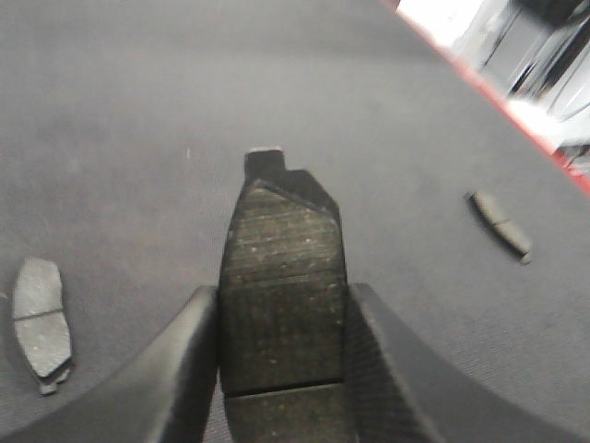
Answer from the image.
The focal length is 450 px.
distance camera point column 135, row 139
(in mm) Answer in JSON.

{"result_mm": 519}

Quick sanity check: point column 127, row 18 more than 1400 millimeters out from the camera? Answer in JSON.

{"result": false}

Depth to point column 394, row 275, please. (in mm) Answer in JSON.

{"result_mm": 486}

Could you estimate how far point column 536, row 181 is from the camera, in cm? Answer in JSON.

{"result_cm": 69.3}

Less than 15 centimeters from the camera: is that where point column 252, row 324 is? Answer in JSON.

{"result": true}

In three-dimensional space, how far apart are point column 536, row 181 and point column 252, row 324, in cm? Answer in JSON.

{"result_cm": 69.9}

